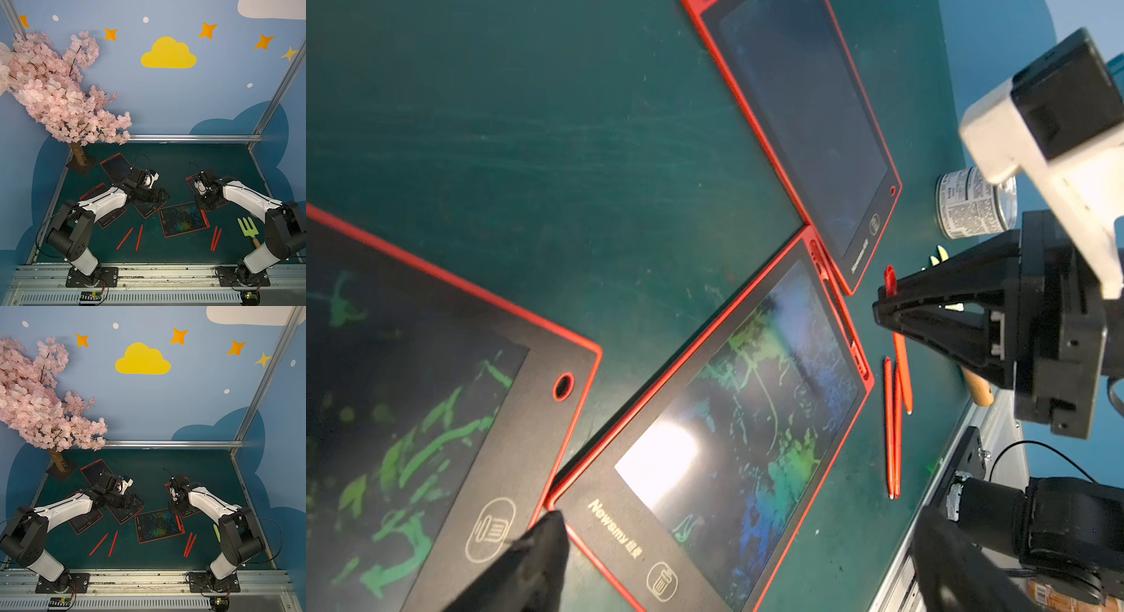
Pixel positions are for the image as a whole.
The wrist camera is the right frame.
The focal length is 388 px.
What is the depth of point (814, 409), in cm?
27.0
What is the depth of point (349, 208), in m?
0.119
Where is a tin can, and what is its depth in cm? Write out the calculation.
Pixel: (970, 205)
Edge pixels: (937, 206), (1016, 196)
Size in pixels = sqrt((1016 - 937)**2 + (206 - 196)**2) = 80 px
Physical size ~ 8.2 cm
Depth = focal length * physical size / size in pixels = 388 * 8.2 / 80 = 39.8 cm
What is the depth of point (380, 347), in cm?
12.2
